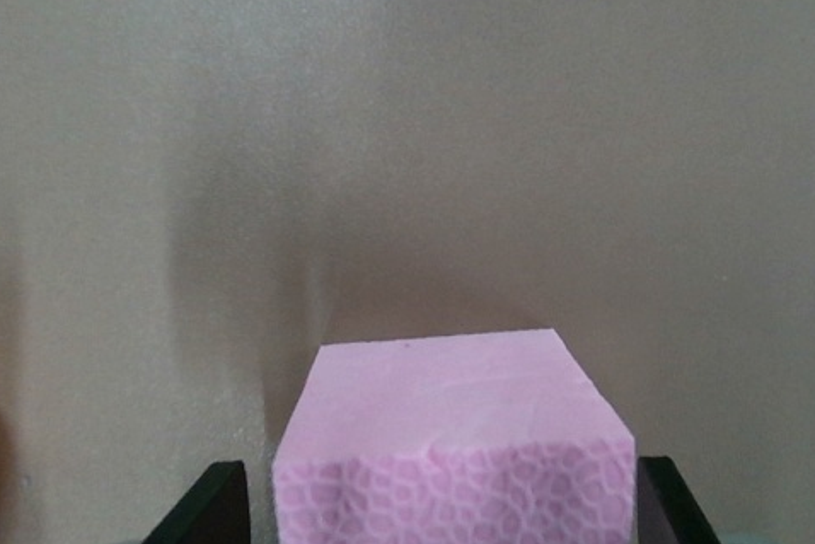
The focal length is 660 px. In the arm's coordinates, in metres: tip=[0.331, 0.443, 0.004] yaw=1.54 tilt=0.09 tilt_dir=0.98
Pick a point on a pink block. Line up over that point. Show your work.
Pink block: at (454, 473)
Spot straight below the gripper: (443, 469)
Offset right in the image ≈ 0.001 m
Offset up in the image ≈ 0.029 m
Image right, in the arm's axes = (cos(yaw), sin(yaw)) = (cos(1.54), sin(1.54)) = (0.031, 1.000)
Image up, in the arm's axes = (-sin(yaw), cos(yaw)) = (-1.000, 0.031)
Move = offset right × image right + offset up × image up = 0.001 × (0.031, 1.000) + 0.029 × (-1.000, 0.031) = (-0.029, 0.002) m
Target = tip + move = (0.331, 0.443) + (-0.029, 0.002) = (0.302, 0.445) m
Distance to move = √((-0.029)² + 0.002²) = 0.029 m
Lined up already (within 0.02 m)? 0.029 ≥ 0.02, so no
